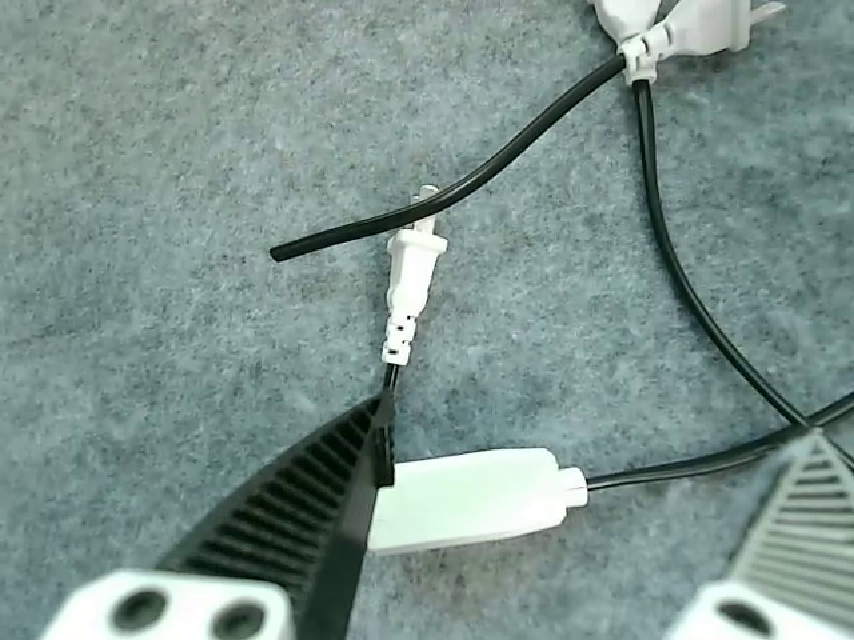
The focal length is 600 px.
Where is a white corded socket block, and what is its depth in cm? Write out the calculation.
Position in the image: (499, 494)
Opposite edges: (468, 453), (481, 542)
Apparent size = √((481 − 468)² + (542 − 453)²) = 90 px
Physical size ≈ 2.1 cm
Depth = focal length × physical size ÷ apparent size = 600 × 2.1 ÷ 90 = 14.0 cm
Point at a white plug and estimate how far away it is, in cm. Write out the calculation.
Position in the image: (416, 247)
Opposite edges: (382, 350), (426, 218)
Apparent size = √((426 − 382)² + (350 − 218)²) = 139 px
Physical size ≈ 4.1 cm
Depth = focal length × physical size ÷ apparent size = 600 × 4.1 ÷ 139 = 17.7 cm
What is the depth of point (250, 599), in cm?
7.3
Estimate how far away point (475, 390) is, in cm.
17.8
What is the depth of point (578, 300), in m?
0.180
